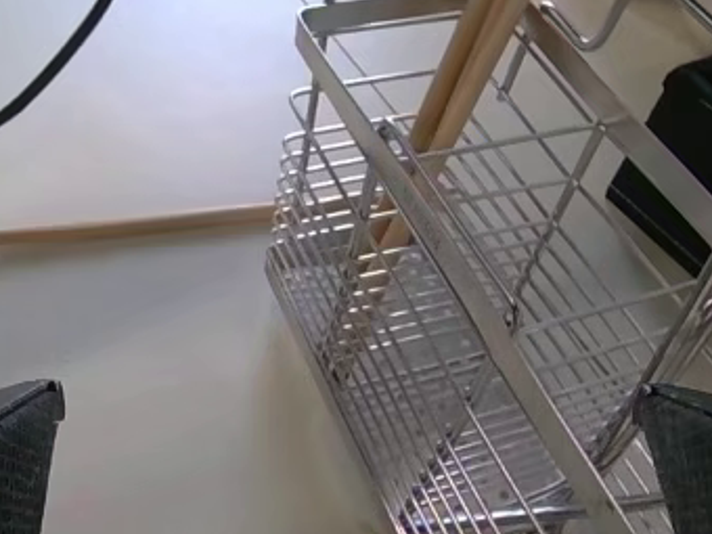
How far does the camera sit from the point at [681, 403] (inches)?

4.0 in

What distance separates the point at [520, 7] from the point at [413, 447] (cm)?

16.4 cm

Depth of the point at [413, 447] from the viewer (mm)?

329 mm

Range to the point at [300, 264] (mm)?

365 mm

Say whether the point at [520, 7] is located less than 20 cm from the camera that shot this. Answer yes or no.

no

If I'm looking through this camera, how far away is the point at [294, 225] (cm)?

35.3 cm

